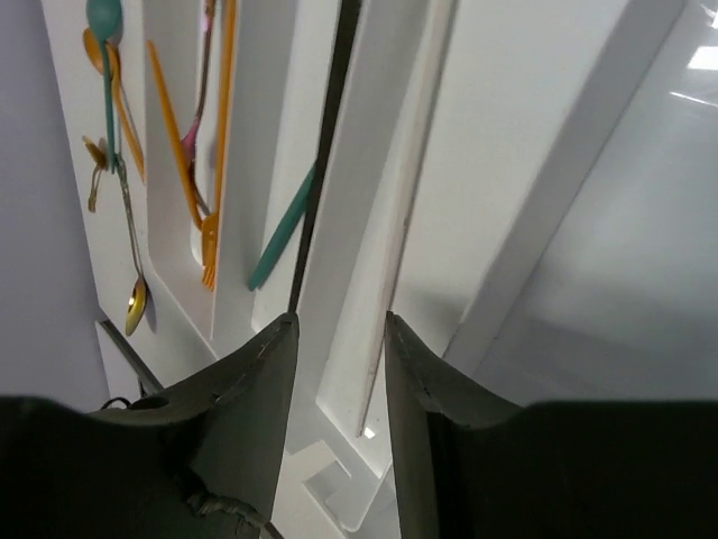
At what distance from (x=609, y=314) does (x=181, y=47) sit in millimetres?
289

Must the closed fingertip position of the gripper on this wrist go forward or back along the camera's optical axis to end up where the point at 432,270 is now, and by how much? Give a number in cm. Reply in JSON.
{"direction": "forward", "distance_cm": 3.9}

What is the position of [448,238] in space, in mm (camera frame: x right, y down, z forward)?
(36, -15, 179)

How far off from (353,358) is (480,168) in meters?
0.13

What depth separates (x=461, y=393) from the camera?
8.3 centimetres

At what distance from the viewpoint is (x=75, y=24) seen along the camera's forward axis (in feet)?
1.51

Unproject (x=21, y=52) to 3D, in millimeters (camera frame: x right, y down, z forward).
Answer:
(-430, -285, 555)

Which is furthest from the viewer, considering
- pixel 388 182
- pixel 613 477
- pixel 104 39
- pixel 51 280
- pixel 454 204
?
pixel 51 280

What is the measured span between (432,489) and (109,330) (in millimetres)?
759

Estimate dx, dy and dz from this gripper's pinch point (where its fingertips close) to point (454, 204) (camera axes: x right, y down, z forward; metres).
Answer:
(0.044, -0.045, 0.023)

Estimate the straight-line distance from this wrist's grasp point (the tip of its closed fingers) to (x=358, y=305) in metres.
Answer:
0.08

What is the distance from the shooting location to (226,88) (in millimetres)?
267

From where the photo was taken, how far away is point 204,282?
35.4 cm

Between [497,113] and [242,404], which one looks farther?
[497,113]

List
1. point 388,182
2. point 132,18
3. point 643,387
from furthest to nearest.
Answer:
point 132,18, point 388,182, point 643,387

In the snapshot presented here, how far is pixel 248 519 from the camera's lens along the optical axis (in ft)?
0.28

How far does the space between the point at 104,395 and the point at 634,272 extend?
0.90 m

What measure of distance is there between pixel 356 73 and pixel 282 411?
0.388 ft

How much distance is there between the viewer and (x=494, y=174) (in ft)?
0.52

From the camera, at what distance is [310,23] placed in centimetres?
20.7

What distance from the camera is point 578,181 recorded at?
0.14 m

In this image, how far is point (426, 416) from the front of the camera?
0.07 metres

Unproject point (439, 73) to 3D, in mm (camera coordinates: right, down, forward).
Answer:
(30, -76, 164)

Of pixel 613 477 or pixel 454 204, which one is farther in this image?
pixel 454 204

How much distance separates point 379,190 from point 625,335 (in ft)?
0.37

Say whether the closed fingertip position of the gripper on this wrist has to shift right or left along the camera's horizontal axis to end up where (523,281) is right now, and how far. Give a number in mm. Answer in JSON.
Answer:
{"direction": "right", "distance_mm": 66}

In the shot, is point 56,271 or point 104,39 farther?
point 56,271
